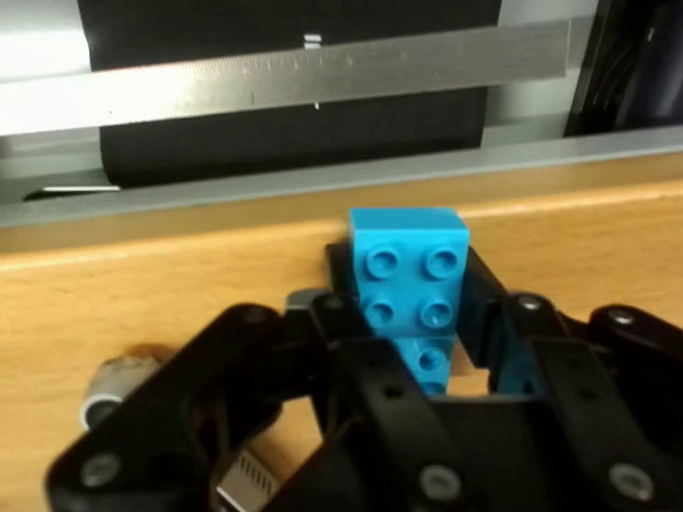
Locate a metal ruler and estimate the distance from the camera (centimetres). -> [272, 79], 27.1 cm
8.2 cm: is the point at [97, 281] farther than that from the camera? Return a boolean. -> true
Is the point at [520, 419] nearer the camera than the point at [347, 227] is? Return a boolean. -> true
